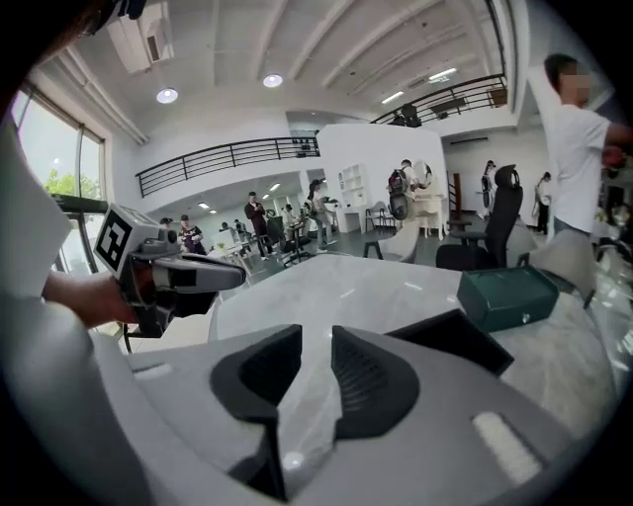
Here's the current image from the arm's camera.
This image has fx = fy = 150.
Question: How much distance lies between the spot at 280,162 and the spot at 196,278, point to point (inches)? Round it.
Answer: 211 inches

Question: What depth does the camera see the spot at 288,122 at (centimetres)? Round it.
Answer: 466 centimetres

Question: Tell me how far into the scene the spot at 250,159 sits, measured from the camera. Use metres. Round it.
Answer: 4.05 metres

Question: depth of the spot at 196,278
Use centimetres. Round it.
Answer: 13 centimetres

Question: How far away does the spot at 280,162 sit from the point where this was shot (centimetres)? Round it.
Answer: 445 centimetres

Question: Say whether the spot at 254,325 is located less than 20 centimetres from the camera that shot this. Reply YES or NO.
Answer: NO

